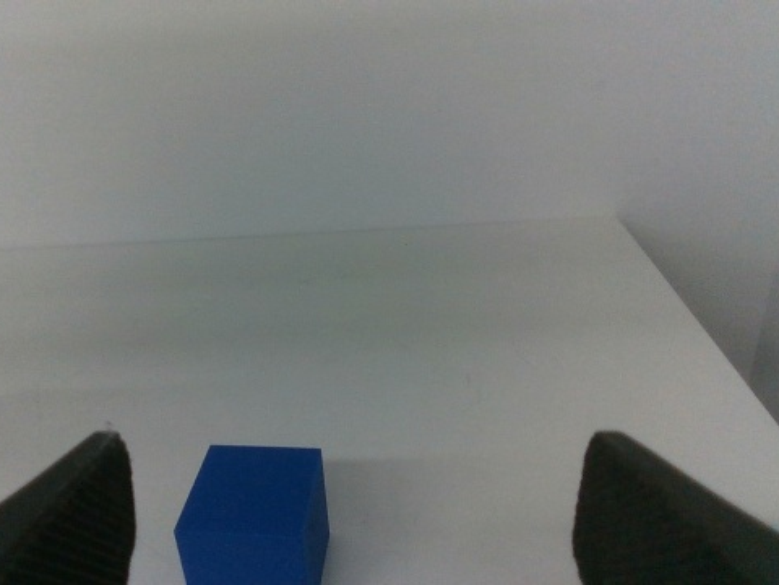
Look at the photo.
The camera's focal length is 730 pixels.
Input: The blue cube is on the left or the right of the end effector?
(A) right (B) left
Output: (B) left
